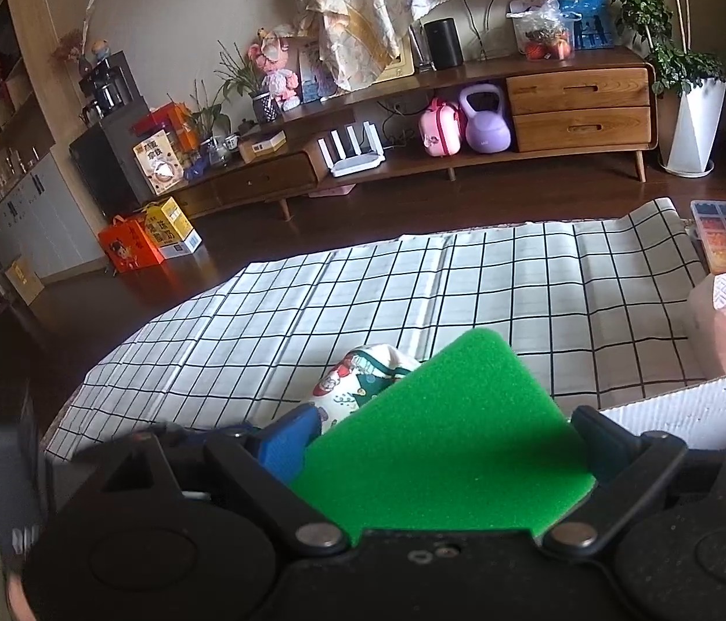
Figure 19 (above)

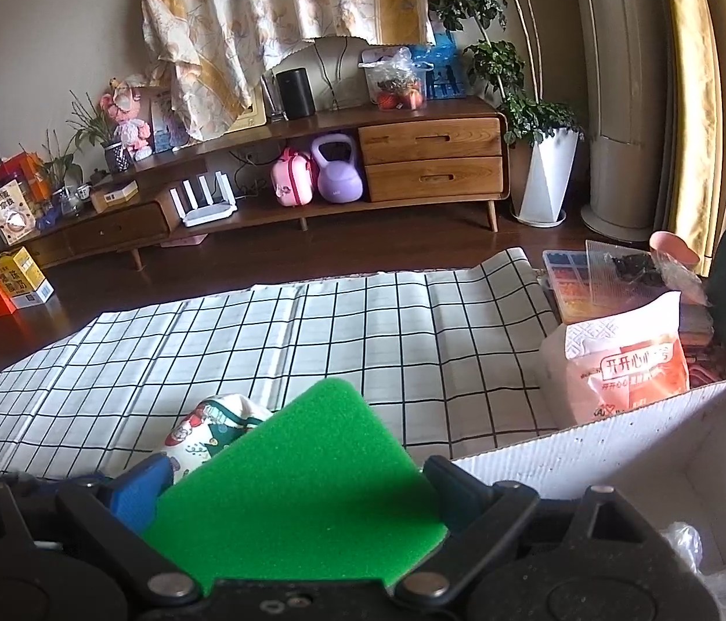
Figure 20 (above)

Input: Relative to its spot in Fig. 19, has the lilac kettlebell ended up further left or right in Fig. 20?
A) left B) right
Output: A
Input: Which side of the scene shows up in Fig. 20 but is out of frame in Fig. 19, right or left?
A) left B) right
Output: B
